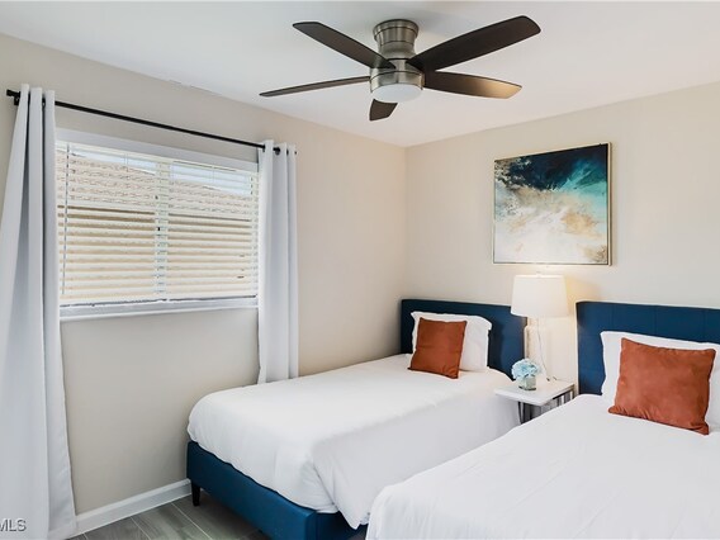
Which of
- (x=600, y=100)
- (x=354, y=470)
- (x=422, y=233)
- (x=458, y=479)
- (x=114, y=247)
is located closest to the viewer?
(x=458, y=479)

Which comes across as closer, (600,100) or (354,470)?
(354,470)

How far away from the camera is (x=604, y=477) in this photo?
183 centimetres

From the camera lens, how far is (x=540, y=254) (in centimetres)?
353

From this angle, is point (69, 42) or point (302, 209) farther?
point (302, 209)

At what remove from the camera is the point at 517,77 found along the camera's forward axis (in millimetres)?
2765

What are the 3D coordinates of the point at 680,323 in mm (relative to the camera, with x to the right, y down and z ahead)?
(1910, 322, 2877)

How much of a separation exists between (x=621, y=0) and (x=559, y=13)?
23cm

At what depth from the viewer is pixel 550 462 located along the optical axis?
197cm

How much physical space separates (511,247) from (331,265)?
141 centimetres

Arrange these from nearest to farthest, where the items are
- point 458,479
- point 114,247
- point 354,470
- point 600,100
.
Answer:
point 458,479 → point 354,470 → point 114,247 → point 600,100

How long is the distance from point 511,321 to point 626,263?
0.87 metres

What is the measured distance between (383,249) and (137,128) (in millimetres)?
2252

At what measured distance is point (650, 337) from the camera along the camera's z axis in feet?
9.36

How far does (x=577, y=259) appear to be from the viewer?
3351mm

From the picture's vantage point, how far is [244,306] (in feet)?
10.4

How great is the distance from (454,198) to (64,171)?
2.87 metres

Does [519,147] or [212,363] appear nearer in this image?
[212,363]

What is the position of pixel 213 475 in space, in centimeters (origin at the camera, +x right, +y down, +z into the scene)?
(-81, 113, 256)

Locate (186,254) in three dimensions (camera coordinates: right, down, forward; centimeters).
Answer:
(-109, -10, 291)

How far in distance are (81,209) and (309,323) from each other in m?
1.76

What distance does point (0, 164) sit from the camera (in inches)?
87.2

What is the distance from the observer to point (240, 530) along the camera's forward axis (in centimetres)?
252
